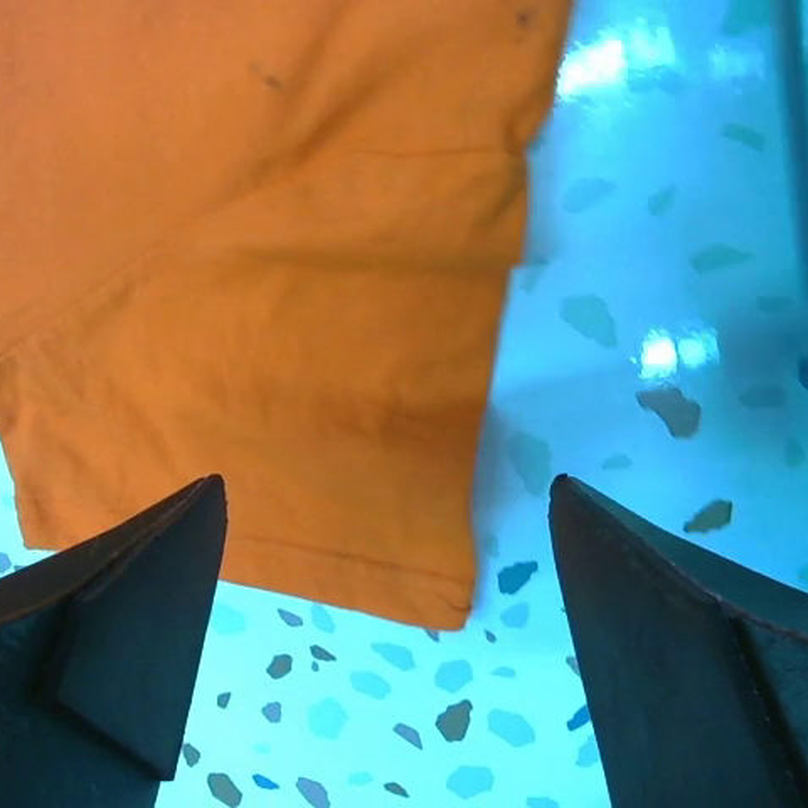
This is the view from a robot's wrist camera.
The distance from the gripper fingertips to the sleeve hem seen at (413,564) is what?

7.8 cm

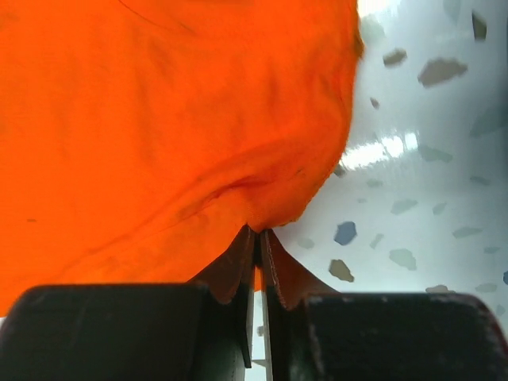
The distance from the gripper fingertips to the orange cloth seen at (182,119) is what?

7.2 cm

